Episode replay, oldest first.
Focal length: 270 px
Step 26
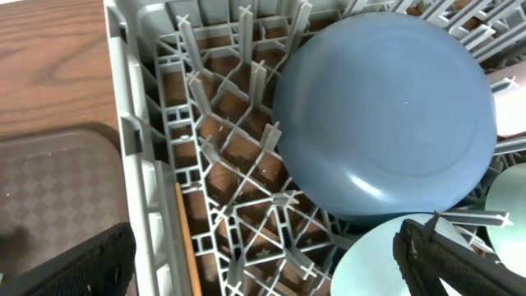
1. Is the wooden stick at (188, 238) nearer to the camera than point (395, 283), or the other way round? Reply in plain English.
Point (395, 283) is closest.
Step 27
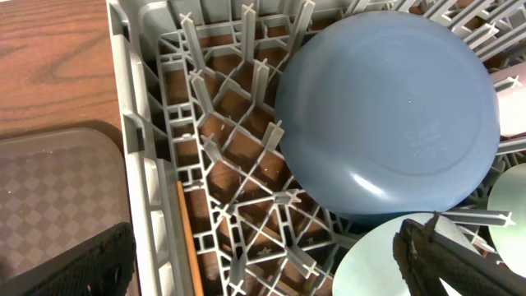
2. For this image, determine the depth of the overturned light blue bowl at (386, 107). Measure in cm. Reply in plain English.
The camera is 20.2 centimeters from the overturned light blue bowl at (386, 107).
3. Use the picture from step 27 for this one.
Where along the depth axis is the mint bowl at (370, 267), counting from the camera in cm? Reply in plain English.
About 18.6 centimeters from the camera.
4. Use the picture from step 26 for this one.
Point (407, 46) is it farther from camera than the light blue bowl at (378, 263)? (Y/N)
Y.
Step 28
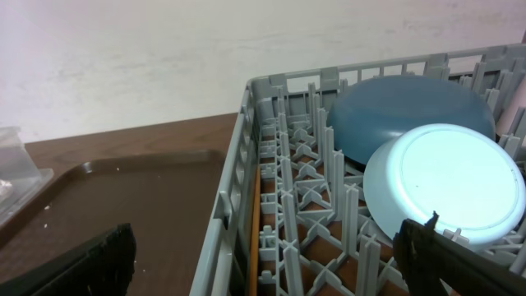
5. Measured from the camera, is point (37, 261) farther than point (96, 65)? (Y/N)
N.
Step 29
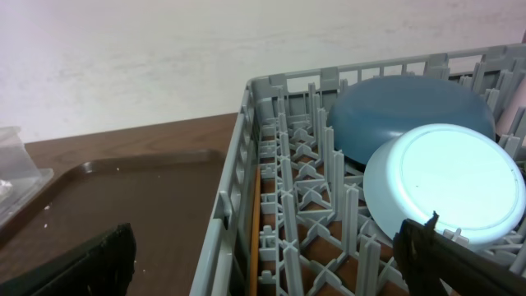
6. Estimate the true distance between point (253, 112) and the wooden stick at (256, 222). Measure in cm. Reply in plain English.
~19.6 centimeters
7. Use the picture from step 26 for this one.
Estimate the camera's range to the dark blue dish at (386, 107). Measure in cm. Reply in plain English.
It's about 20.3 centimeters away.
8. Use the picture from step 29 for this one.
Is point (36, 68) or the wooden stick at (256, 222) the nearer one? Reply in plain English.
The wooden stick at (256, 222).
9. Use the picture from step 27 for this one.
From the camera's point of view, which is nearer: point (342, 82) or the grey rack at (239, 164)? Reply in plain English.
Going with point (342, 82).
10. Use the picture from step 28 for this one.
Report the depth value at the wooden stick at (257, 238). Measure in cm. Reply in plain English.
Depth: 27.7 centimeters.
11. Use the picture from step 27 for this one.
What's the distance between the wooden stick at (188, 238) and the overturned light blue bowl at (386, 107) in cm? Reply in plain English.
It's about 20.7 centimeters.
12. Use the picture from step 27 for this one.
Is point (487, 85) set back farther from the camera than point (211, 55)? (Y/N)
N.
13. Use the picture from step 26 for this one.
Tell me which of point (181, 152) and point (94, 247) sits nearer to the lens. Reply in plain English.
point (94, 247)
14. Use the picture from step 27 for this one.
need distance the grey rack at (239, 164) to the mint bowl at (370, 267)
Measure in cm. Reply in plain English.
~15.5 centimeters
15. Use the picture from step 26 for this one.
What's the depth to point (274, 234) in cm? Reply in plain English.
Point (274, 234) sits about 26.6 centimeters away.
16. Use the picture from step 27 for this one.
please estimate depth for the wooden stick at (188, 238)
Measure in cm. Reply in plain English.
Around 25.1 centimeters.
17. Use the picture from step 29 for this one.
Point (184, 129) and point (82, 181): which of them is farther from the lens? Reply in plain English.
Point (184, 129), I'd say.
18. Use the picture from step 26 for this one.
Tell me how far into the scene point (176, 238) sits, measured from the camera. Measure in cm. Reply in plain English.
Roughly 23.3 centimeters.
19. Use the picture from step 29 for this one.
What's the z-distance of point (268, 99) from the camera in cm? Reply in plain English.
The camera is 50.8 centimeters from point (268, 99).
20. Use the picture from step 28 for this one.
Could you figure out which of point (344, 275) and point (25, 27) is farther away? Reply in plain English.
Point (25, 27) is further.
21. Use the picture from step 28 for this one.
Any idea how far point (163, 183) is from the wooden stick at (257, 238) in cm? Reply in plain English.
About 20.6 centimeters.
